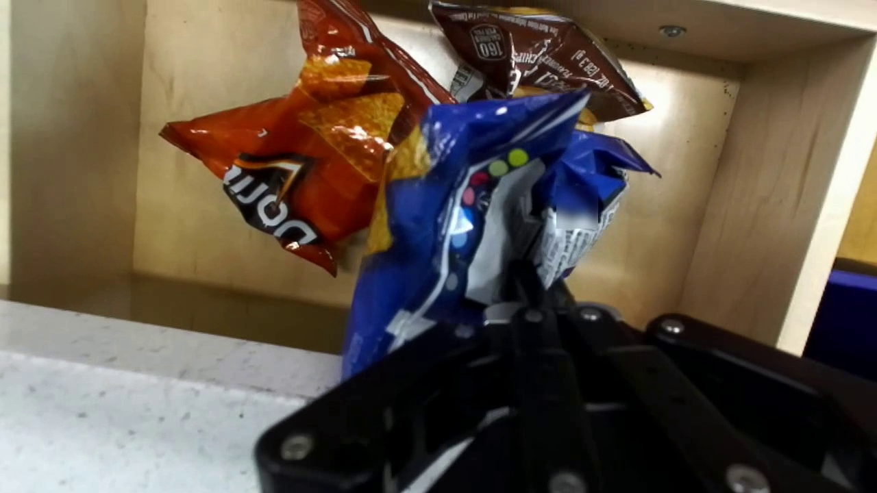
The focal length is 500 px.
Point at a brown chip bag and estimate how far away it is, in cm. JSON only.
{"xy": [534, 58], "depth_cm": 23.9}
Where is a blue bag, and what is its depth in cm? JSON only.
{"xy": [411, 246], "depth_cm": 15.3}
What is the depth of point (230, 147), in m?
0.241
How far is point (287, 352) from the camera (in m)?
0.184
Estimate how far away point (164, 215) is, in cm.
31.2
